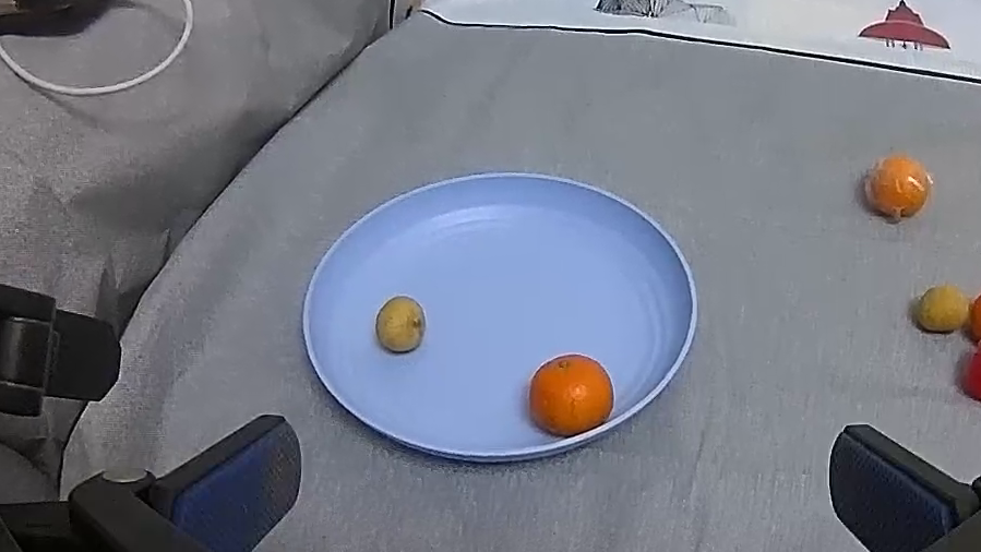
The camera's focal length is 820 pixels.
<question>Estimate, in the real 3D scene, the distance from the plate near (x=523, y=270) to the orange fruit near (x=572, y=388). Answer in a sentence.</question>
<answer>In the real scene, the plate near (x=523, y=270) and the orange fruit near (x=572, y=388) are separated by 4.2 inches, point to point.</answer>
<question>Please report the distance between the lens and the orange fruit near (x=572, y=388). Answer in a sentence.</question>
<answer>The camera is separated from the orange fruit near (x=572, y=388) by 14.1 inches.</answer>
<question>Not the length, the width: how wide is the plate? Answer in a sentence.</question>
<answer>The plate is approximately 7.8 inches in width.</answer>
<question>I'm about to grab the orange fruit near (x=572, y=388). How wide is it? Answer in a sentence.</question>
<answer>Side to side, the width of the orange fruit near (x=572, y=388) is about 1.5 inches.</answer>
